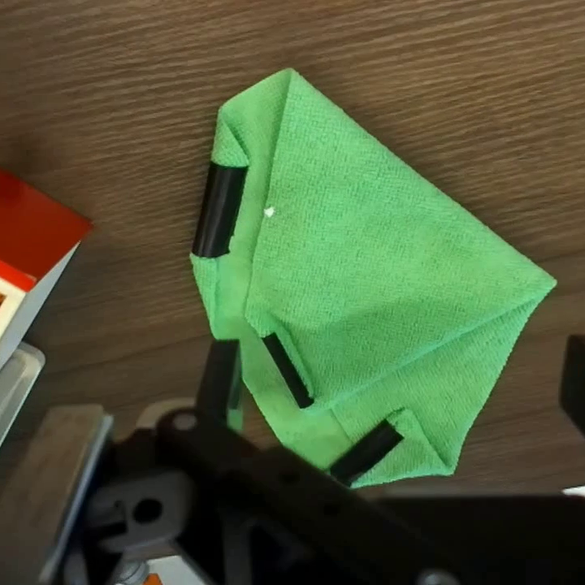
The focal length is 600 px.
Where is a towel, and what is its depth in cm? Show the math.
Pixel: (378, 236)
Opposite edges: (208, 192), (479, 410)
Size in pixels = √((479 - 208)² + (410 - 192)²) = 348 px
Physical size ≈ 18.4 cm
Distance = focal length · physical size / size in pixels = 600 · 18.4 / 348 = 31.7 cm
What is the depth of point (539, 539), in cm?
8.6
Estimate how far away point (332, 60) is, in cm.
27.5
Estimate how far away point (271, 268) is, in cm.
30.5
